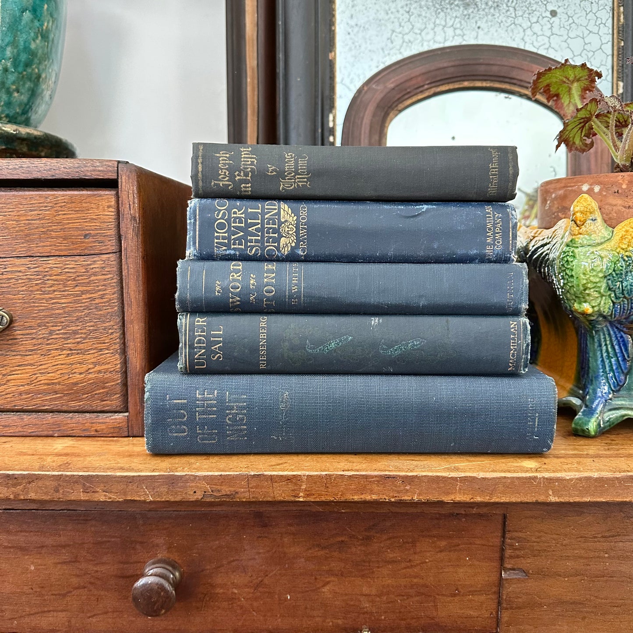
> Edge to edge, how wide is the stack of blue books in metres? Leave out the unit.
0.201
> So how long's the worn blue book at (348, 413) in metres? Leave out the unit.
0.237
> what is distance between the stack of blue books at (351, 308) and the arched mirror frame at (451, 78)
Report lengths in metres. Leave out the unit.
0.281
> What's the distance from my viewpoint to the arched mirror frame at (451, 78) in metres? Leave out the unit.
0.600
